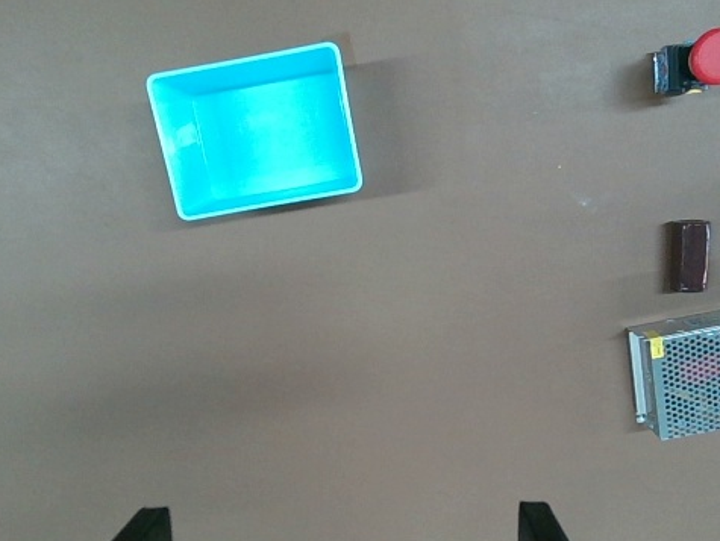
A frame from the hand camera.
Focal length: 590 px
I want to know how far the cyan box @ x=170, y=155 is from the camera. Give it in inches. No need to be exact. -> Approximately 18 inches.
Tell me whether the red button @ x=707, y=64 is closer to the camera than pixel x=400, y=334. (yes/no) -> Yes
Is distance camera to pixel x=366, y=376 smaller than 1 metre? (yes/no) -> Yes
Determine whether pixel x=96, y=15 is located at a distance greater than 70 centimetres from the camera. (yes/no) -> No
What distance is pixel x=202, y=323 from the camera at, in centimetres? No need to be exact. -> 54 centimetres from the camera.
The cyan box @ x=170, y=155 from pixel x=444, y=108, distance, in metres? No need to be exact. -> Roughly 0.23 metres in a straight line.
